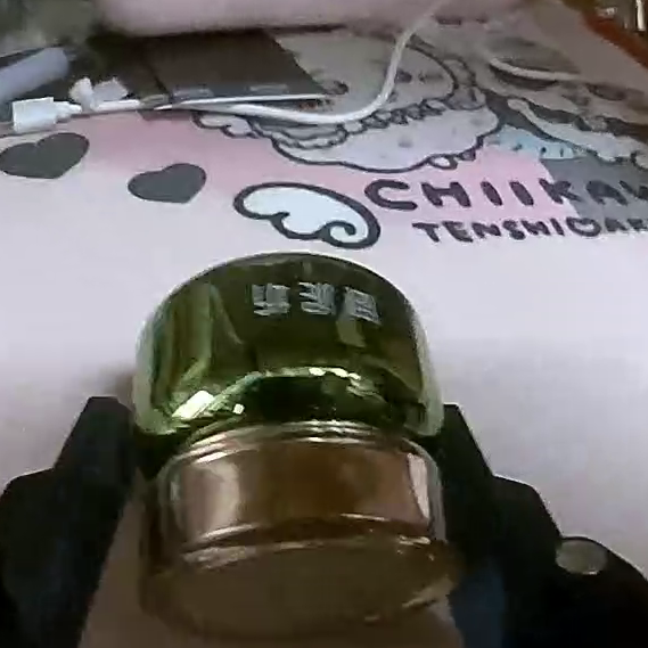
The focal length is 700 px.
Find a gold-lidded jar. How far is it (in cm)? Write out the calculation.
Pixel: (285, 382)
Endpoints: (146, 458), (435, 430)
Apparent size = sqrt((435 - 146)^2 + (458 - 430)^2) = 290 px
True size ≈ 4.2 cm
Distance = focal length * true size / apparent size = 700 * 4.2 / 290 = 10.1 cm
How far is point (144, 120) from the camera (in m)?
0.226
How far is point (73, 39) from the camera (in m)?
0.272
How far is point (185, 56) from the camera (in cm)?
25.9
